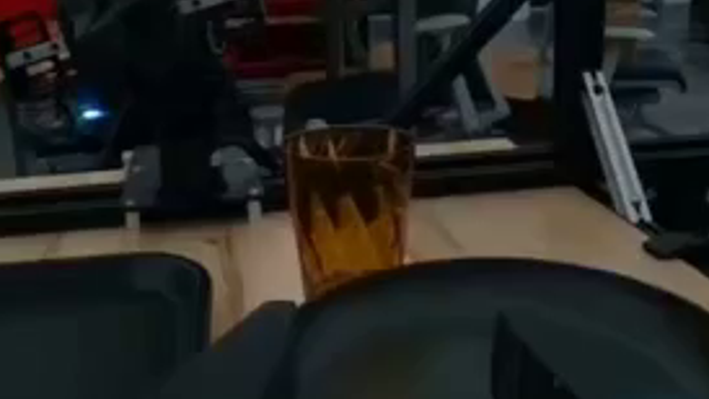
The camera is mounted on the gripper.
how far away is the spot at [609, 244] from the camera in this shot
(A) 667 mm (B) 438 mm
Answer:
A
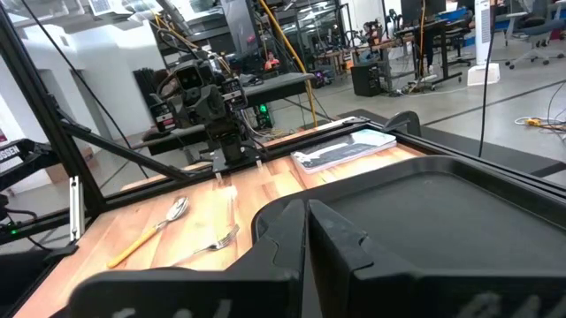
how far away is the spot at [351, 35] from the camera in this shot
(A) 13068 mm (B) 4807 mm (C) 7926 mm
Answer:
B
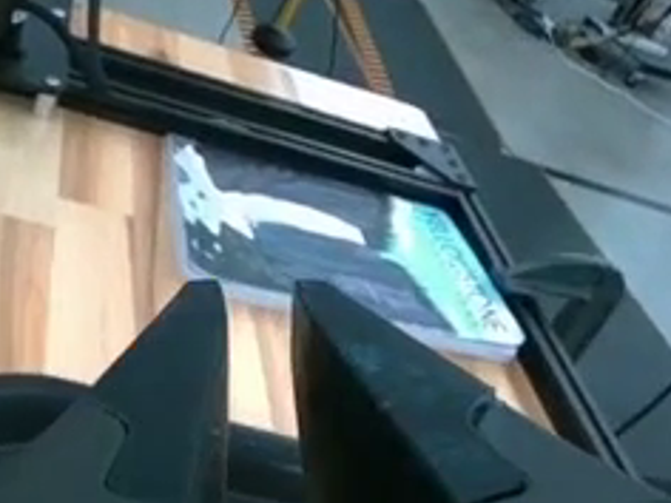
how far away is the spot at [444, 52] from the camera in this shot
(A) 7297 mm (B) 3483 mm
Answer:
B
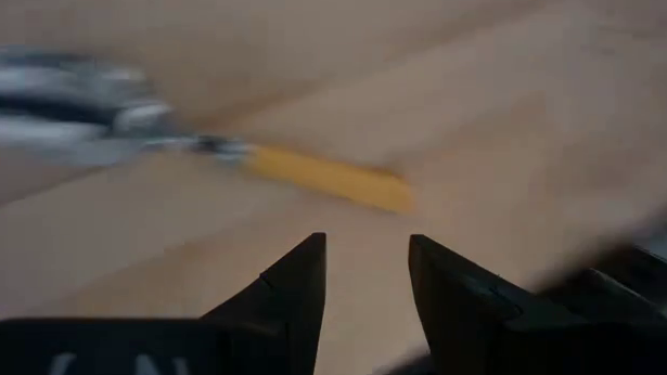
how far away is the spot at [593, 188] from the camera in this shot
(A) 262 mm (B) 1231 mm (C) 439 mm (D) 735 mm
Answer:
A
